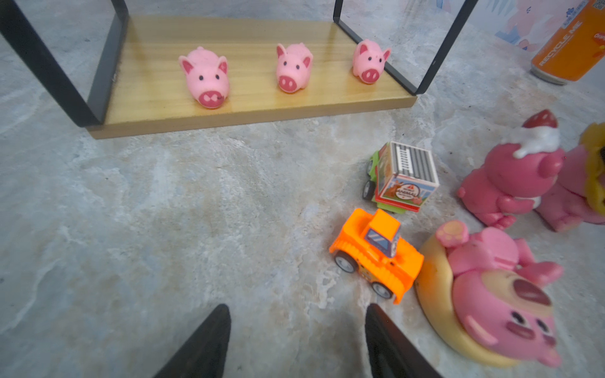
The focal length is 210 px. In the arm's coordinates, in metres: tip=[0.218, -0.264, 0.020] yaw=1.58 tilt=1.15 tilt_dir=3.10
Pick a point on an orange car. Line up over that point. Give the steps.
Orange car: pixel (368, 248)
Going straight down, the gripper lands at: (293, 321)
Error right in the image ≈ 0.036 m
Error up in the image ≈ 0.027 m
Image right, in the arm's axes = (cos(yaw), sin(yaw)) = (cos(1.58), sin(1.58)) = (-0.009, 1.000)
Image up, in the arm's axes = (-sin(yaw), cos(yaw)) = (-1.000, -0.009)
Move = error right × image right + error up × image up = 0.036 × (-0.009, 1.000) + 0.027 × (-1.000, -0.009) = (-0.027, 0.036) m
Target = tip + move = (0.218, -0.264) + (-0.027, 0.036) = (0.191, -0.228) m
Length of the move = √((-0.027)² + 0.036²) = 0.045 m
Lined up already (within 0.02 m)? 0.045 ≥ 0.02, so no
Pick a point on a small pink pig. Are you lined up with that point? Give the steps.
Small pink pig: pixel (204, 67)
Going straight down, the gripper lands at: (293, 321)
Error right in the image ≈ -0.070 m
Error up in the image ≈ 0.144 m
Image right, in the arm's axes = (cos(yaw), sin(yaw)) = (cos(1.58), sin(1.58)) = (-0.009, 1.000)
Image up, in the arm's axes = (-sin(yaw), cos(yaw)) = (-1.000, -0.009)
Move = error right × image right + error up × image up = -0.070 × (-0.009, 1.000) + 0.144 × (-1.000, -0.009) = (-0.143, -0.071) m
Target = tip + move = (0.218, -0.264) + (-0.143, -0.071) = (0.075, -0.335) m
Length of the move = √((-0.143)² + (-0.071)²) = 0.160 m
Lined up (within 0.02 m)? 0.160 ≥ 0.02, so no
